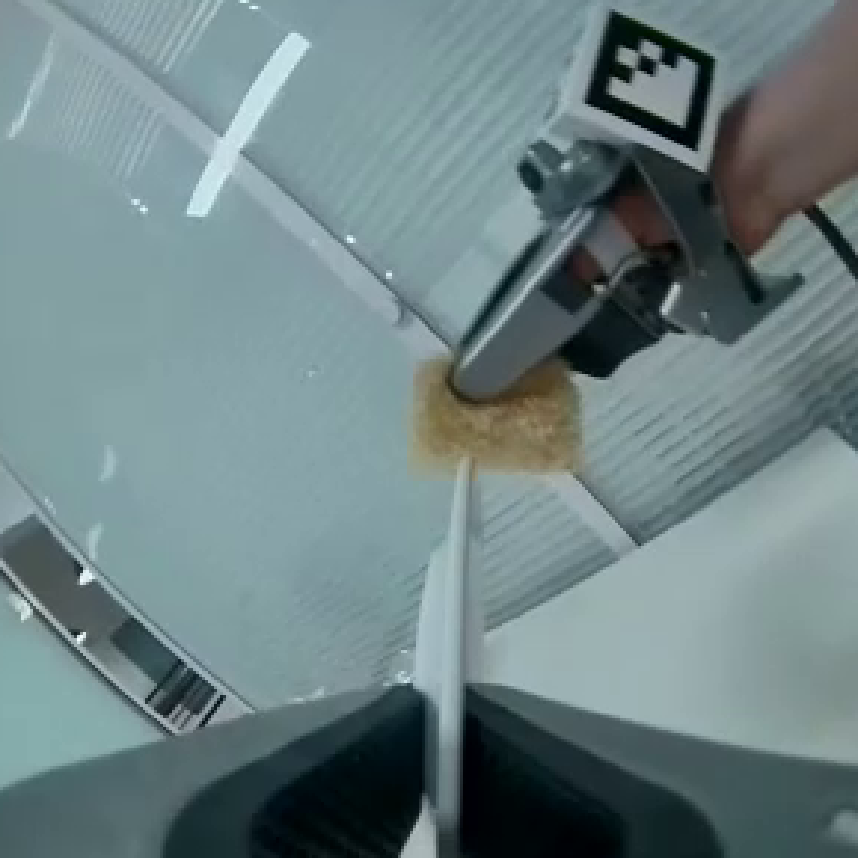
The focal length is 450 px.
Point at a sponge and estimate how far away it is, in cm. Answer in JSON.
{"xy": [500, 420], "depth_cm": 21.4}
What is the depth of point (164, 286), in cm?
60.0
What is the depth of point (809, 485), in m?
0.373
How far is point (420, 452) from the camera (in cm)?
22.2
